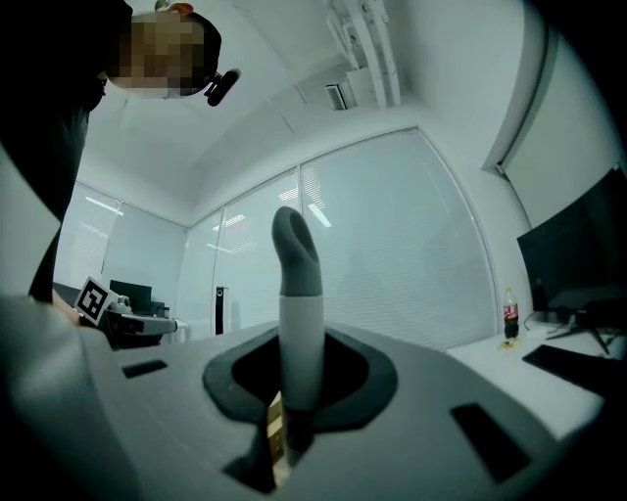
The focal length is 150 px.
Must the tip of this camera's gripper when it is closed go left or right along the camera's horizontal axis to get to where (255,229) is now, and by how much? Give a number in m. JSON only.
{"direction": "left", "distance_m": 0.518}

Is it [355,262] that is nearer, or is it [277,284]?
[355,262]

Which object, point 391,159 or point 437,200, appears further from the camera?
point 391,159

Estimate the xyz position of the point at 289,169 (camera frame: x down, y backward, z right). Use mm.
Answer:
(-779, -1323, -214)

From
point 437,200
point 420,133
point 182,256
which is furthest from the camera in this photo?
point 182,256

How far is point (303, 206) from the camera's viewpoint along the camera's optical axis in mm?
1149

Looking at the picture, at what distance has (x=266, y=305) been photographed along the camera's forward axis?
106.8cm

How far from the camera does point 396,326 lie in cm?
68.6

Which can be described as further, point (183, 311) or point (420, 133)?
point (183, 311)

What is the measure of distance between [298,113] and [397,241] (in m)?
2.004

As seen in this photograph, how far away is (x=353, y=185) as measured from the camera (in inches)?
39.35

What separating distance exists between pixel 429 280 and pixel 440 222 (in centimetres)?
34.2

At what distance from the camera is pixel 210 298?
54.86 inches

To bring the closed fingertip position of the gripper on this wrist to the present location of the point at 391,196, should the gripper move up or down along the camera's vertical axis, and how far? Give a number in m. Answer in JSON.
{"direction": "up", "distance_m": 0.402}

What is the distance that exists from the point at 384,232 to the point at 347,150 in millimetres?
797

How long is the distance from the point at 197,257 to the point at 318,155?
194.4cm

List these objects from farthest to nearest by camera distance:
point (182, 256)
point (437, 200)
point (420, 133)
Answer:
1. point (182, 256)
2. point (420, 133)
3. point (437, 200)

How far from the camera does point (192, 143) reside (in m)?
1.688

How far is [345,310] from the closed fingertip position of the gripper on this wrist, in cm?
81.4

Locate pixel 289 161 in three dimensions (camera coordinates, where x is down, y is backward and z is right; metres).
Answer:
(-0.886, -1.350, -0.221)

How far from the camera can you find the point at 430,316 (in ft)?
2.018

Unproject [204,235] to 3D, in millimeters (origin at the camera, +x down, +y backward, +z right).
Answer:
(-202, -1764, -1465)

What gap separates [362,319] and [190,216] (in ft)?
9.542

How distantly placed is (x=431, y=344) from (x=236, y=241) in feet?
5.649

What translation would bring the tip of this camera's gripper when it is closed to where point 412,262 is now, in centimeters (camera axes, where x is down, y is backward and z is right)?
(1.7, -61.7, 56.6)

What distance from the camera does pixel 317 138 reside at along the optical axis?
1.276 meters

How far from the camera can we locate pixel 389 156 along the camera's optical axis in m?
0.919
